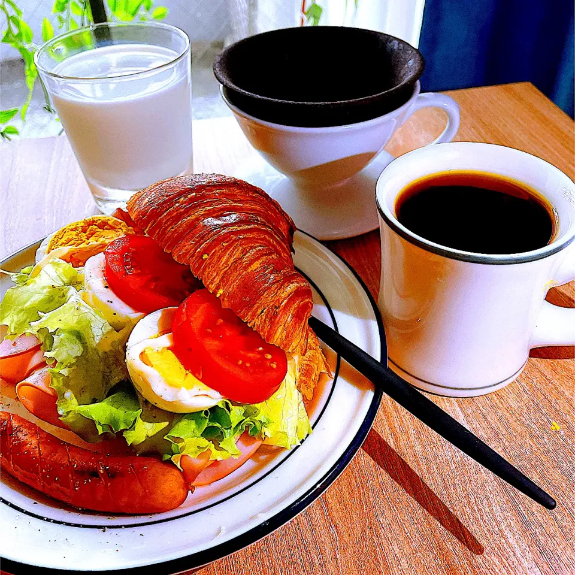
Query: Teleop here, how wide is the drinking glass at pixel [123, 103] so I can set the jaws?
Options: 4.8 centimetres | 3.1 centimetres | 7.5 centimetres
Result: 7.5 centimetres
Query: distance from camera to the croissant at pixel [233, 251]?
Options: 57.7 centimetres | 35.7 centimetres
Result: 35.7 centimetres
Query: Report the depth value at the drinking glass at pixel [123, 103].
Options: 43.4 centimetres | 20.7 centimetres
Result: 43.4 centimetres
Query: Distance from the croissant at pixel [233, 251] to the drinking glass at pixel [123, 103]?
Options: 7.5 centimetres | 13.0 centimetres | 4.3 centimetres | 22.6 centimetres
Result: 13.0 centimetres
